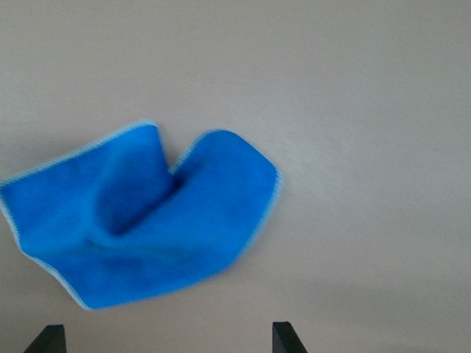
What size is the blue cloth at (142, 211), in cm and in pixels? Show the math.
Real span ≈ 22.8 cm
Opposite edges: (28, 256), (270, 163)
Span in the image = √((270 − 28)² + (256 − 163)²) = 259 px
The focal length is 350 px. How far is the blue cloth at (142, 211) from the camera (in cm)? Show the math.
Depth = focal length × real span ÷ span in the image = 350 × 22.8 ÷ 259 = 30.8 cm
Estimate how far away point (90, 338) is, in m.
0.32
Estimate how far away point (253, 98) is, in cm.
29.8
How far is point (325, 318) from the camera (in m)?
0.32
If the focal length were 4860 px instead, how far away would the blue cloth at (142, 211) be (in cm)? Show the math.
Depth = focal length × real span ÷ span in the image = 4860 × 22.8 ÷ 259 = 427.8 cm
